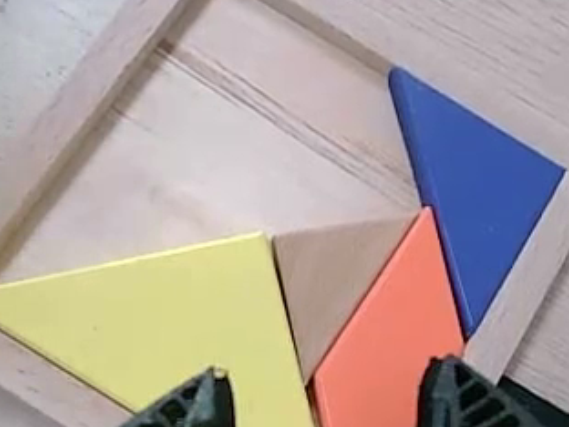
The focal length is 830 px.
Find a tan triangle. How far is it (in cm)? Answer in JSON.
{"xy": [331, 265], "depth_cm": 18.7}
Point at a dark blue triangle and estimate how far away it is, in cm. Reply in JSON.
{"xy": [487, 187], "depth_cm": 19.7}
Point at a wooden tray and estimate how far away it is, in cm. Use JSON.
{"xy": [225, 110], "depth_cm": 20.0}
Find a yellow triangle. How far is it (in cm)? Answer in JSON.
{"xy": [135, 325], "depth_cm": 18.1}
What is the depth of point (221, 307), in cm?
18.3
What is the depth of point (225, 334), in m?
0.18
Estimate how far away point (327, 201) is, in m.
0.20
